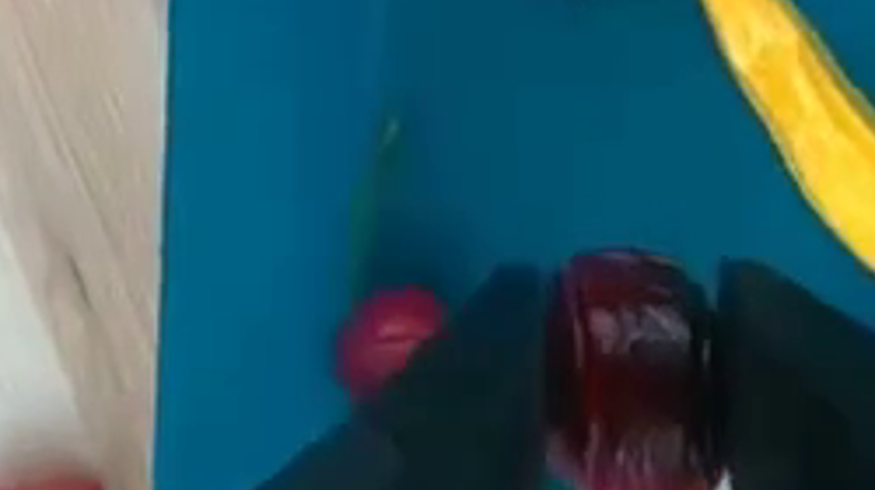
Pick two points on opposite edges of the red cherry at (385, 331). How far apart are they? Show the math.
Physical size: about 2.0 cm
Edge pixels: (340, 376), (425, 292)
Apparent size = sqrt((425 - 340)^2 + (376 - 292)^2) = 120 px
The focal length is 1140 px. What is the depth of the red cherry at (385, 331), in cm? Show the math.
Depth = focal length * physical size / apparent size = 1140 * 2.0 / 120 = 19.0 cm
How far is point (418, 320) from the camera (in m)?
0.189
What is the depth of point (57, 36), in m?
0.202
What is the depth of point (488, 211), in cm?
19.8
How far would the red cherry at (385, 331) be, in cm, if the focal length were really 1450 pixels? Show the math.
Depth = focal length * physical size / apparent size = 1450 * 2.0 / 120 = 24.2 cm
